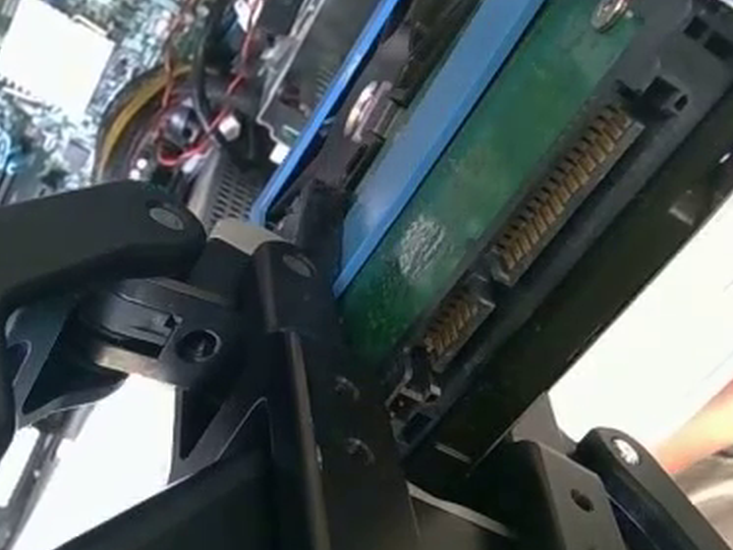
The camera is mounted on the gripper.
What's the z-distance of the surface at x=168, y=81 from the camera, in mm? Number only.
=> 324
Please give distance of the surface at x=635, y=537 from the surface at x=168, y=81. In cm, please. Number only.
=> 27.2
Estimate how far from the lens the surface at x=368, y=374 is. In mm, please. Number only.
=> 97
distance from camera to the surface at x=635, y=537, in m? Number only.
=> 0.111
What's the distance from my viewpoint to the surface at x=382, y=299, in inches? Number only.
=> 4.7
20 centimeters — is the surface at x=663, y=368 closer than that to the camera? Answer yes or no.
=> No
